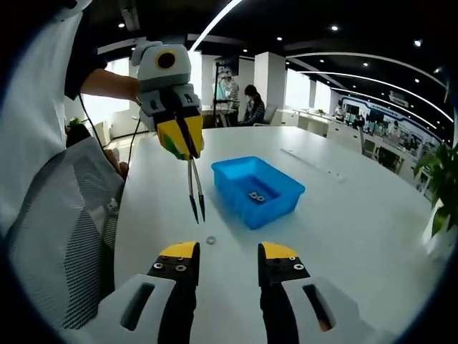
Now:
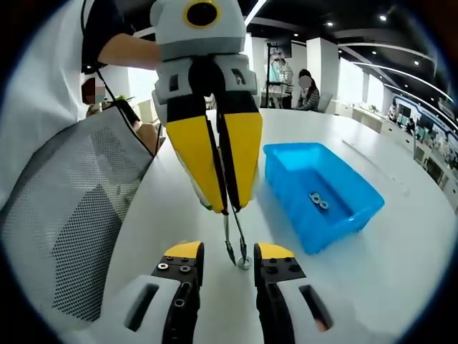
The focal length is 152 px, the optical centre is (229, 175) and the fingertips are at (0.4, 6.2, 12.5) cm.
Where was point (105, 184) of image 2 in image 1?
[88, 207]
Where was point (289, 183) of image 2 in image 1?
[232, 187]
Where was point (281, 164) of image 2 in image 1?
[225, 176]
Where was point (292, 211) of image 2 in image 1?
[236, 205]
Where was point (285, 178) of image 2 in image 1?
[229, 185]
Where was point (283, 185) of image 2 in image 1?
[228, 190]
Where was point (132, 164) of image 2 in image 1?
[107, 188]
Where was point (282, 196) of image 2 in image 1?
[228, 197]
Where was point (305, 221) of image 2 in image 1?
[247, 210]
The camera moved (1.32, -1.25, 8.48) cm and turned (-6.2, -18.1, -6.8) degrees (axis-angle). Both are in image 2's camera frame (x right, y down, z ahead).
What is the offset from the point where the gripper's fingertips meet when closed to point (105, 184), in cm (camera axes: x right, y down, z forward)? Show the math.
Same point in image 1: (88, 207)
Lens distortion: too large to triangulate
Depth by eye: about 19.4 cm
Right of the camera: about -21.3 cm
Down from the camera: about 1.5 cm
Offset = (right, down, depth) - fingertips = (-21.3, 1.5, 19.4) - (0.4, 6.2, 12.5) = (-21.7, -4.7, 6.9) cm
Would closing now pinch that exact spot? no
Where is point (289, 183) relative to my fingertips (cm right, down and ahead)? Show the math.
Same point in image 1: (232, 187)
Lens distortion: too large to triangulate
Depth by eye: about 16.4 cm
Right of the camera: about 6.8 cm
Down from the camera: about 0.9 cm
Offset = (right, down, depth) - fingertips = (6.8, 0.9, 16.4) - (0.4, 6.2, 12.5) = (6.4, -5.3, 3.9) cm
Would closing now pinch that exact spot? no
